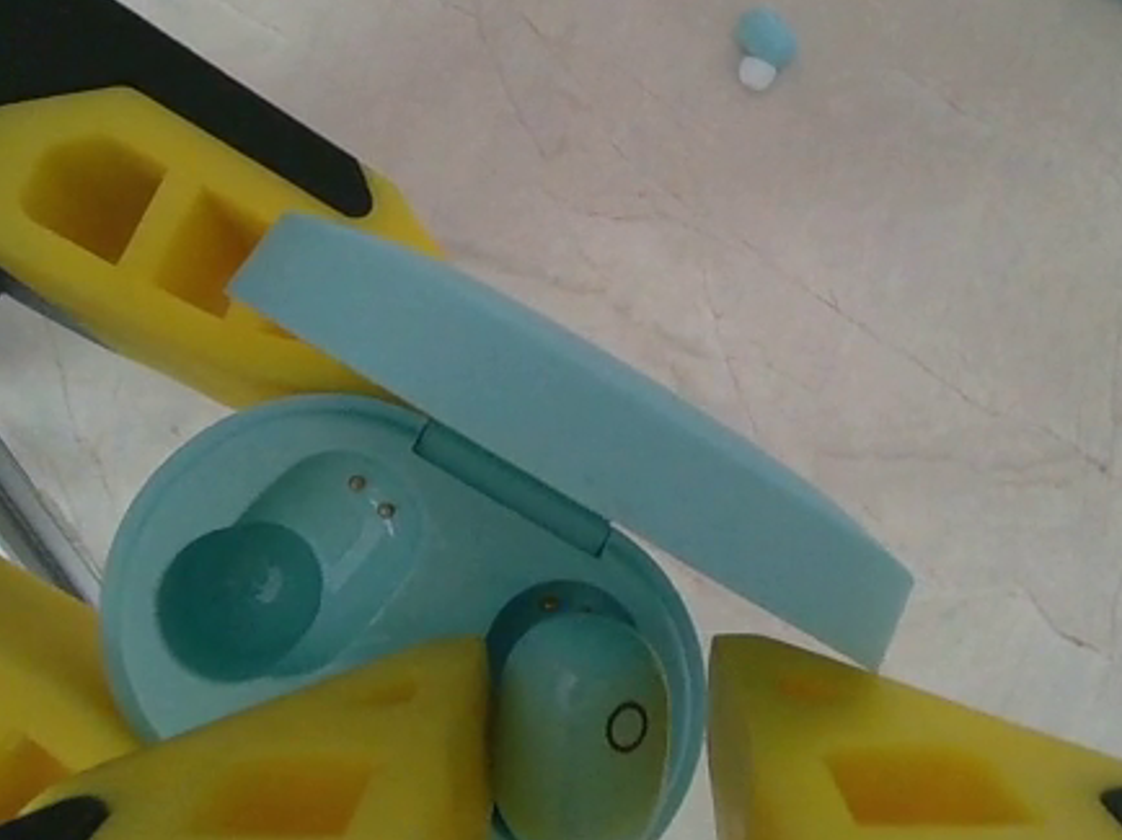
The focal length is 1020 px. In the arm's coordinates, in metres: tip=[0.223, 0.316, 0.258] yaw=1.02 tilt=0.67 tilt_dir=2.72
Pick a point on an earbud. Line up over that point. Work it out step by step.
Earbud: at (580, 730)
Spot straight below the gripper: (593, 688)
Error right in the picture ≈ 0.000 m
Error up in the picture ≈ -0.002 m
Picture right, in the arm's axes = (cos(yaw), sin(yaw)) = (cos(1.02), sin(1.02)) = (0.523, 0.852)
Picture up, in the arm's axes = (-sin(yaw), cos(yaw)) = (-0.852, 0.523)
Move = error right * picture right + error up * picture up = 0.000 * (0.523, 0.852) + (-0.002) * (-0.852, 0.523) = (0.002, -0.001) m
Goal = tip + move = (0.223, 0.316) + (0.002, -0.001) = (0.225, 0.315) m
Distance to move = sqrt(0.002^2 + (-0.001)^2) = 0.002 m
Lined up already (within 0.02 m)? 0.002 < 0.02, so yes
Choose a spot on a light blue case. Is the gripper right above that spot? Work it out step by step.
Light blue case: at (386, 523)
Spot straight below the gripper: (593, 688)
Error right in the picture ≈ -0.020 m
Error up in the picture ≈ 0.015 m
Picture right, in the arm's axes = (cos(yaw), sin(yaw)) = (cos(1.02), sin(1.02)) = (0.523, 0.852)
Picture up, in the arm's axes = (-sin(yaw), cos(yaw)) = (-0.852, 0.523)
Move = error right * picture right + error up * picture up = -0.020 * (0.523, 0.852) + 0.015 * (-0.852, 0.523) = (-0.023, -0.009) m
Goal = tip + move = (0.223, 0.316) + (-0.023, -0.009) = (0.200, 0.307) m
Distance to move = sqrt((-0.023)^2 + (-0.009)^2) = 0.025 m
Lined up (within 0.02 m)? 0.025 >= 0.02, so no
